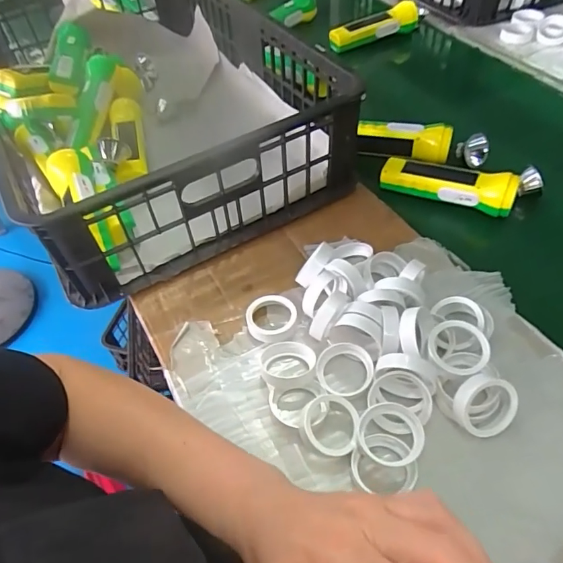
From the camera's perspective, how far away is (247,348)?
450 millimetres

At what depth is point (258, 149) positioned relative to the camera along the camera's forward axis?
1.547 ft

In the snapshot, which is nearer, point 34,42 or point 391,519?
point 391,519

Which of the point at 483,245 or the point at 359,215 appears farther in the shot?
the point at 483,245

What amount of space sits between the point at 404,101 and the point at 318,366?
0.788m

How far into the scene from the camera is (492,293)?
0.478 m

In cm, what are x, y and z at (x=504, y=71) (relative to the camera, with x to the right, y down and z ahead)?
(45.6, -42.5, 95.9)

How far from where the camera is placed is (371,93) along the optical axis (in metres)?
0.979

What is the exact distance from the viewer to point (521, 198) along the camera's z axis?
590 mm

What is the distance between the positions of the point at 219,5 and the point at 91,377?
65.2cm

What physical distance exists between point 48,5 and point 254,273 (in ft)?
2.090

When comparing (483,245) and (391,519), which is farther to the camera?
(483,245)

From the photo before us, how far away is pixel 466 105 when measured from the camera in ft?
3.405

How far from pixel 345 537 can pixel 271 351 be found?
0.774 ft

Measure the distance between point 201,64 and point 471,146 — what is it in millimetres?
526

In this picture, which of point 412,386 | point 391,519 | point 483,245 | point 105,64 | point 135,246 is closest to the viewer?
point 391,519

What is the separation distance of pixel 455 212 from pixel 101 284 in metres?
0.454

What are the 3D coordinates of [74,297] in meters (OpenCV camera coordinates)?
(-0.236, 0.021, 0.497)

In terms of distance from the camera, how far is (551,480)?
1.165 feet

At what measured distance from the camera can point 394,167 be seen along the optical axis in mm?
597

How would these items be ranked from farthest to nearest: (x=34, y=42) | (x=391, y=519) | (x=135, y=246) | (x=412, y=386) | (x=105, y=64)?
(x=34, y=42) → (x=105, y=64) → (x=135, y=246) → (x=412, y=386) → (x=391, y=519)

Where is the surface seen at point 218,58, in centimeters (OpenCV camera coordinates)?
(-11.4, -39.5, 83.0)

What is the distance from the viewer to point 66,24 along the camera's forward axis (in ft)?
2.553
